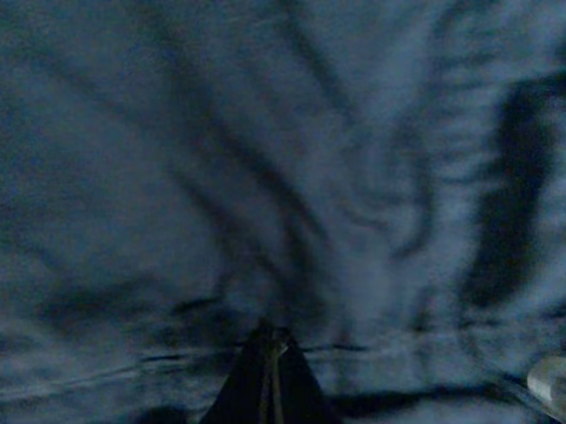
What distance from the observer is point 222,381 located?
0.317 feet

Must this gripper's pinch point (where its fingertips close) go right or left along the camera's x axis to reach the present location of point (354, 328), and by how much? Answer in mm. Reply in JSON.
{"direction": "right", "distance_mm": 22}

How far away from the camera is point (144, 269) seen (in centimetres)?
9.7

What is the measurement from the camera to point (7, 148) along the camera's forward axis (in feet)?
0.301

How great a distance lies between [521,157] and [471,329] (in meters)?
0.050

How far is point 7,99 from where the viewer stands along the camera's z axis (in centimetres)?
9.1

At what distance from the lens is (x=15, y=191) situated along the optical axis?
0.093 meters

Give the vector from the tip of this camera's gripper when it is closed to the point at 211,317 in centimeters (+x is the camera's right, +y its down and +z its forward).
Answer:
(-1.6, -0.7, 0.4)

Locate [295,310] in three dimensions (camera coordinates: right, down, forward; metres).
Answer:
(0.003, 0.026, 0.101)

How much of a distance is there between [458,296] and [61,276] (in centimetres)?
10.4

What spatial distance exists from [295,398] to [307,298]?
4.2 cm

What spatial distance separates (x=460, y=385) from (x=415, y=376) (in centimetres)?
1.2

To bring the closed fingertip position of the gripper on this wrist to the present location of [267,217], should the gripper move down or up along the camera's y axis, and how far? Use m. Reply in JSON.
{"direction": "up", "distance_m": 0.033}

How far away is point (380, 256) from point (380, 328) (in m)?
0.019

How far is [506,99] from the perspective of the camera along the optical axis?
0.355 feet

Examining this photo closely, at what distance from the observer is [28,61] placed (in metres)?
0.091

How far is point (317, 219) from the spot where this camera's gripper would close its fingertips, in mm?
35

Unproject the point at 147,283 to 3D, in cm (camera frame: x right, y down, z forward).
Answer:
(-3.5, 1.8, 9.7)

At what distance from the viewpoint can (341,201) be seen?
0.341ft

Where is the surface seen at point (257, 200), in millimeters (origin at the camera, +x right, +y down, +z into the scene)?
(-7, -3, 100)

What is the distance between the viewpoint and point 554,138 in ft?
0.350

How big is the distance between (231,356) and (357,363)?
0.110 ft
